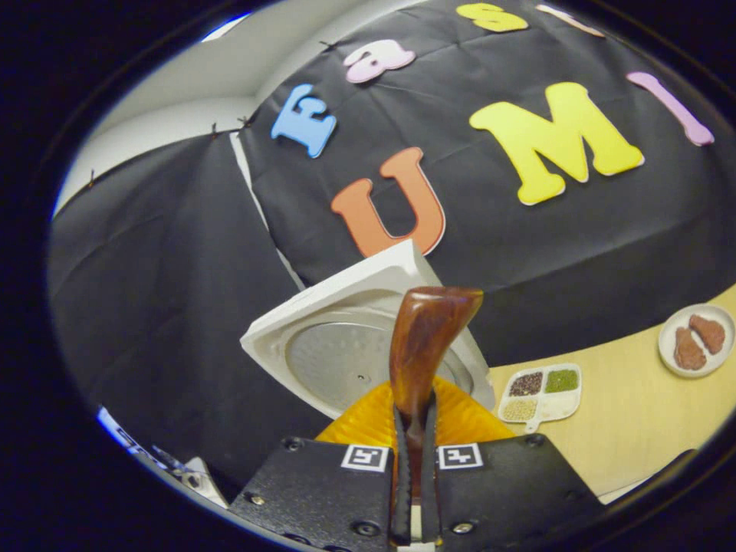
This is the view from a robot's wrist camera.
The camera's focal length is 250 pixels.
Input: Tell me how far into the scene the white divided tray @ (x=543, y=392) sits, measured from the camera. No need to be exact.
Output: around 34 centimeters
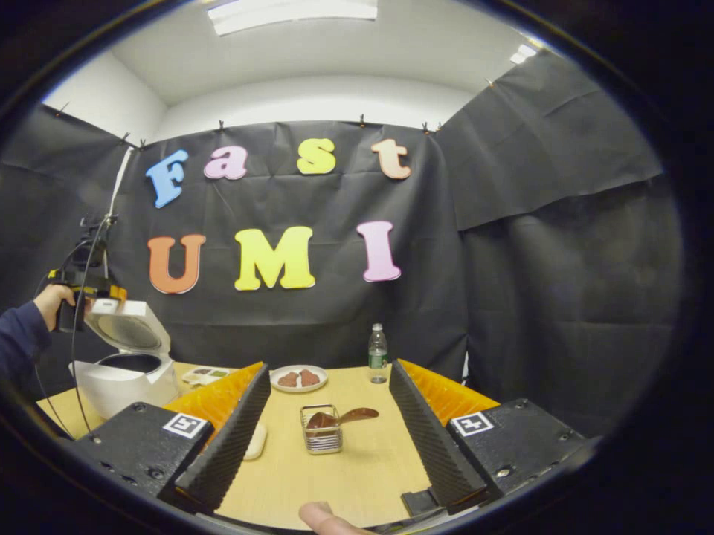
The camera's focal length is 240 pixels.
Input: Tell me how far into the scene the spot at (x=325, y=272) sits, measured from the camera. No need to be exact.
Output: around 104 centimeters
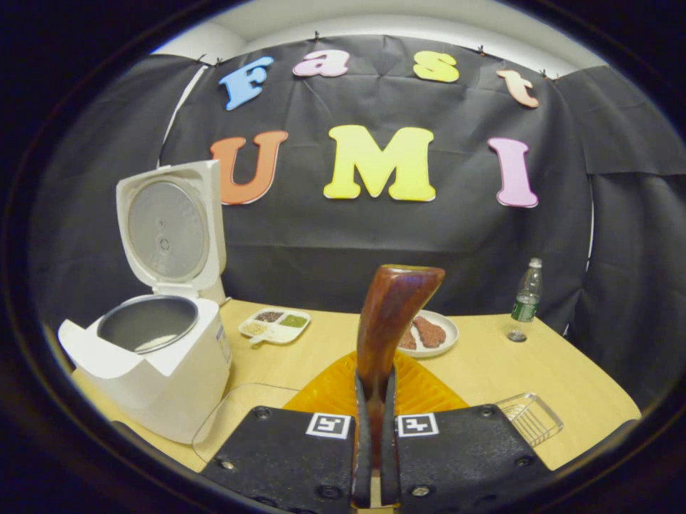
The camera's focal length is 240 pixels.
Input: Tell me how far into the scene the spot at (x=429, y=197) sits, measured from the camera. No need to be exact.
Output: around 67 centimeters
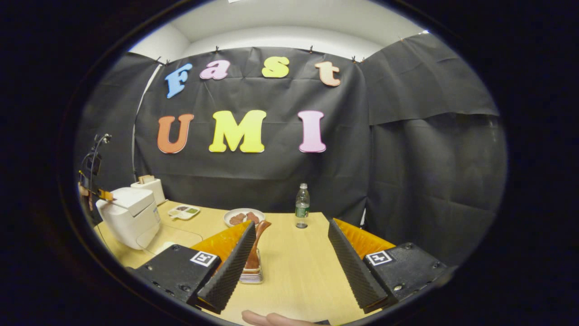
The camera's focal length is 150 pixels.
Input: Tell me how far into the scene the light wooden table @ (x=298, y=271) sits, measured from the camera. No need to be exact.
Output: around 32 centimeters
